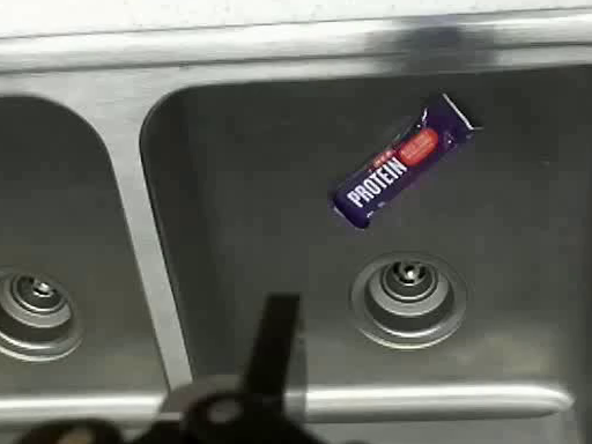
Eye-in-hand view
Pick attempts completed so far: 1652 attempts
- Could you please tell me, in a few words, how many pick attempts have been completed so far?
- 1652 attempts
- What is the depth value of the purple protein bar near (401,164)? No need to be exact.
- Around 0.71m.
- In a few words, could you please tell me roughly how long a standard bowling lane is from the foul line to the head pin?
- About 18 metres (60 feet)
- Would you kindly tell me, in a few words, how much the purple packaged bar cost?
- Sorry, I can't tell its price.
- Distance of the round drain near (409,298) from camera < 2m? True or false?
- True.
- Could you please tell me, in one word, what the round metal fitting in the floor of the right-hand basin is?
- Drain
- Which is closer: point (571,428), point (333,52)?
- Point (333,52).
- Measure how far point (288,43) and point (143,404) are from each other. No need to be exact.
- Around 0.50m.
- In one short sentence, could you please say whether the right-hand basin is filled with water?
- No, it is not filled with water.
